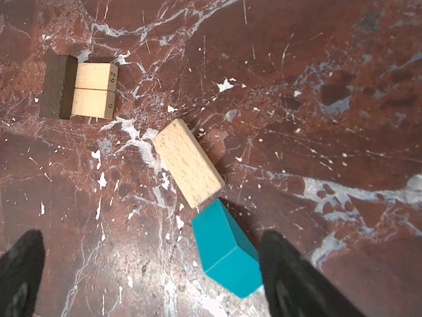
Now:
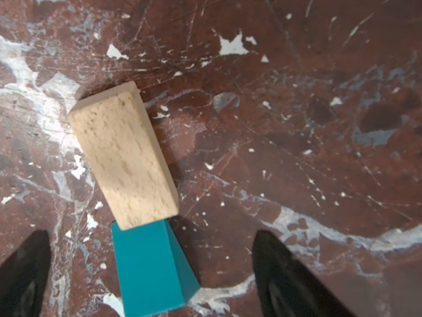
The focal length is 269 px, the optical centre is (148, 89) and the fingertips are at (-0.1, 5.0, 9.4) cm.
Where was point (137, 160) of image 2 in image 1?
[188, 155]
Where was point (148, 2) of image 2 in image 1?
[180, 81]
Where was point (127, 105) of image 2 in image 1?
[176, 125]
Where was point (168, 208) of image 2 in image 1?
[214, 183]
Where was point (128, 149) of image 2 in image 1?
[183, 149]
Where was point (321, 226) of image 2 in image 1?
[345, 188]
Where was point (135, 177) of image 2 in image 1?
[190, 166]
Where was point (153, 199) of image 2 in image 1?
[203, 178]
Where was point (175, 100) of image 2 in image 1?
[206, 123]
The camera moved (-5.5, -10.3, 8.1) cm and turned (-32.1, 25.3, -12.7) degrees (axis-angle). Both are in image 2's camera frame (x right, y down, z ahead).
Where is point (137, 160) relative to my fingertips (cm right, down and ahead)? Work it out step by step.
Same point in image 1: (188, 155)
Lens distortion: small
Without the rotation = (188, 155) rotated by (32.1, -25.3, 12.7) degrees = (65, -9)
Disparity in y = -9 − 160 = -169 px
Pixels from centre = -9 − 89 = -98 px
Depth = (focal length × move down − pixels from centre × move ahead) / disparity = (269 × (-10.3) − (-98) × 8.1) / (-169) = (-2770.7 − (-793.8)) / (-169) = -1976.9 / (-169) = 11.7 cm
Right of the camera ≈ -0.5 cm
Down from the camera ≈ 2.9 cm
Offset = (right, down, depth) − fingertips = (-0.5, 2.9, 11.7) − (-0.1, 5.0, 9.4) = (-0.4, -2.1, 2.3) cm
Would the fingertips close on that exact spot? no
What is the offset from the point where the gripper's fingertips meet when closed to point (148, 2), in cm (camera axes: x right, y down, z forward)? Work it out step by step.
Same point in image 1: (180, 81)
Lens distortion: small
Without the rotation = (180, 81) rotated by (32.1, -25.3, 12.7) degrees = (71, -103)
Disparity in y = -103 − 2 = -105 px
Pixels from centre = -103 − 89 = -192 px
Depth = (focal length × move down − pixels from centre × move ahead) / disparity = (269 × (-10.3) − (-192) × 8.1) / (-105) = (-2770.7 − (-1555.2)) / (-105) = -1215.5 / (-105) = 11.6 cm
Right of the camera ≈ 0.0 cm
Down from the camera ≈ -3.5 cm
Offset = (right, down, depth) − fingertips = (0.0, -3.5, 11.6) − (-0.1, 5.0, 9.4) = (0.1, -8.5, 2.2) cm
Would the fingertips close on that exact spot? no
